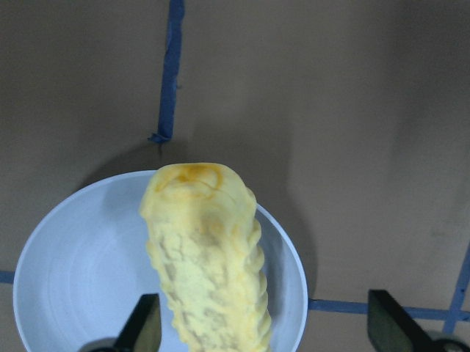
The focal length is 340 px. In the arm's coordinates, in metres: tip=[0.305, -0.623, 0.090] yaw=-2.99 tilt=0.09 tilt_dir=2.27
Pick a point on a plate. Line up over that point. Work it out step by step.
Plate: pixel (84, 274)
Spot straight below the gripper: (255, 269)
Error right in the image ~ -0.119 m
Error up in the image ~ -0.027 m
Image right, in the arm's axes = (cos(yaw), sin(yaw)) = (cos(-2.99), sin(-2.99)) = (-0.989, -0.151)
Image up, in the arm's axes = (-sin(yaw), cos(yaw)) = (0.151, -0.989)
Move = error right * image right + error up * image up = -0.119 * (-0.989, -0.151) + (-0.027) * (0.151, -0.989) = (0.114, 0.045) m
Target = tip + move = (0.305, -0.623) + (0.114, 0.045) = (0.419, -0.578) m
Length of the move = sqrt(0.114**2 + 0.045**2) = 0.123 m
Lined up before moving (within 0.02 m)? 0.123 >= 0.02, so no
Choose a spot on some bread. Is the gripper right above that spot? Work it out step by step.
Bread: pixel (198, 208)
Spot straight below the gripper: (255, 269)
Error right in the image ~ -0.030 m
Error up in the image ~ 0.038 m
Image right, in the arm's axes = (cos(yaw), sin(yaw)) = (cos(-2.99), sin(-2.99)) = (-0.989, -0.151)
Image up, in the arm's axes = (-sin(yaw), cos(yaw)) = (0.151, -0.989)
Move = error right * image right + error up * image up = -0.030 * (-0.989, -0.151) + 0.038 * (0.151, -0.989) = (0.035, -0.033) m
Target = tip + move = (0.305, -0.623) + (0.035, -0.033) = (0.340, -0.656) m
Length of the move = sqrt(0.035**2 + (-0.033)**2) = 0.048 m
Lined up (within 0.02 m)? 0.048 >= 0.02, so no
